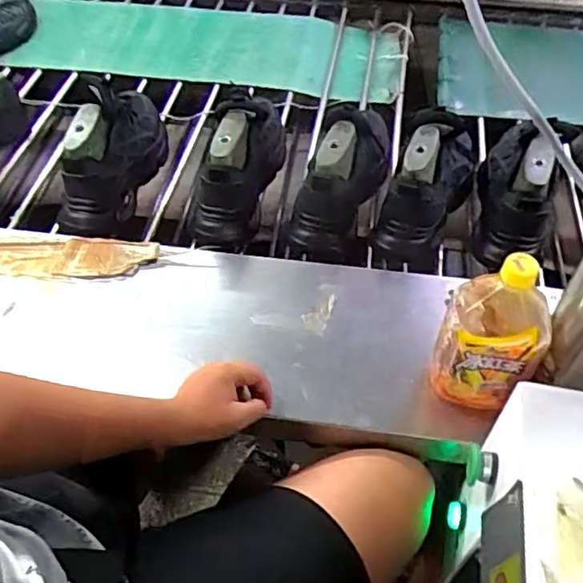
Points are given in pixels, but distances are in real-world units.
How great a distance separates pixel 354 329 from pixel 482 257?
26.0 centimetres

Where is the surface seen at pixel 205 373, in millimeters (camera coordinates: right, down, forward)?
(-92, 88, 658)

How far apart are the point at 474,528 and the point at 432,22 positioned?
4.160 feet

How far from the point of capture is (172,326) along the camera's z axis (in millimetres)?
772

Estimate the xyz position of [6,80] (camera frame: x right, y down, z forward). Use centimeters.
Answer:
(-49.1, -36.3, 106.0)

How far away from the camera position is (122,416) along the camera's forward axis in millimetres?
602

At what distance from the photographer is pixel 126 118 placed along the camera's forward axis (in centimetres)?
98.3

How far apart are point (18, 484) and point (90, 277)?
1.001 feet

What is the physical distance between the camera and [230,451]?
149.0 centimetres

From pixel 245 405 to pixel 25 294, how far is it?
0.366m

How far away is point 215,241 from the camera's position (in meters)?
0.913

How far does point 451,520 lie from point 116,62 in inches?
42.24

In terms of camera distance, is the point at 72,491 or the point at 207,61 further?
the point at 207,61

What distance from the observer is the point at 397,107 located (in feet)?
4.145

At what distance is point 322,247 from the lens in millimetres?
898

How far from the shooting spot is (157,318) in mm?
781

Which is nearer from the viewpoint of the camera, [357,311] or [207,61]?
[357,311]

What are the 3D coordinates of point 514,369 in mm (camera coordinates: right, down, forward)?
(227, 79, 625)

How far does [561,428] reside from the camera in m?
0.526

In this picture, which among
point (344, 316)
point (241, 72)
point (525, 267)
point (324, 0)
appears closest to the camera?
point (525, 267)

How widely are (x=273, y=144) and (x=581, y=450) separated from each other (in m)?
0.686

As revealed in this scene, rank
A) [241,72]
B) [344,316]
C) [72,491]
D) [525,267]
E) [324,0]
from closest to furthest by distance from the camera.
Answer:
[525,267] → [72,491] → [344,316] → [241,72] → [324,0]

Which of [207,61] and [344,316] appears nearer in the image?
[344,316]
